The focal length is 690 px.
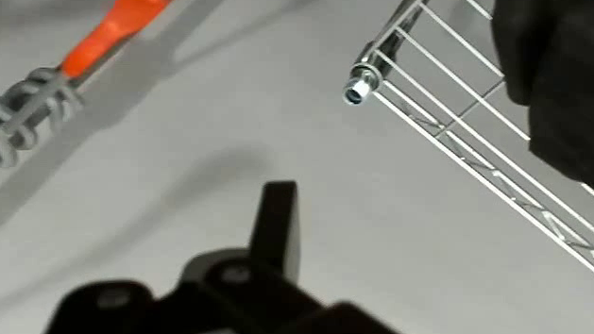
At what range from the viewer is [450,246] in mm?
904

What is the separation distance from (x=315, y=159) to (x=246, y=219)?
13.9cm

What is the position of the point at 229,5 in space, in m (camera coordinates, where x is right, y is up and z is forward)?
(-0.101, 0.245, 1.050)

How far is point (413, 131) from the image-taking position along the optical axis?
3.300 feet

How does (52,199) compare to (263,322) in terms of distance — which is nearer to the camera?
(263,322)

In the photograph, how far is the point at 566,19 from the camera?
0.397 metres

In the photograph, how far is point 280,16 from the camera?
1.069 m

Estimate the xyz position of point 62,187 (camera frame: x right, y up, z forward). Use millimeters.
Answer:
(-256, -22, 794)

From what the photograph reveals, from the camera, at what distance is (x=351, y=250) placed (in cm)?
85.6

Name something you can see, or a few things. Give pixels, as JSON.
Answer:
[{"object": "chrome wire shelf", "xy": [541, 221]}]

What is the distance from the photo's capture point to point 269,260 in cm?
12.7

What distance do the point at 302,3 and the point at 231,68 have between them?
0.204 m

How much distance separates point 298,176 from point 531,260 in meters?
0.340

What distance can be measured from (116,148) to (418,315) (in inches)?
16.22

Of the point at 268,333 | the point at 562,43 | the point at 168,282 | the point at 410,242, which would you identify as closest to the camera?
the point at 268,333

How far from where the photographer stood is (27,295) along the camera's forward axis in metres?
0.716

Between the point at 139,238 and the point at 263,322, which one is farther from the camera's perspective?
the point at 139,238

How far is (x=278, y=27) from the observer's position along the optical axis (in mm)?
1053
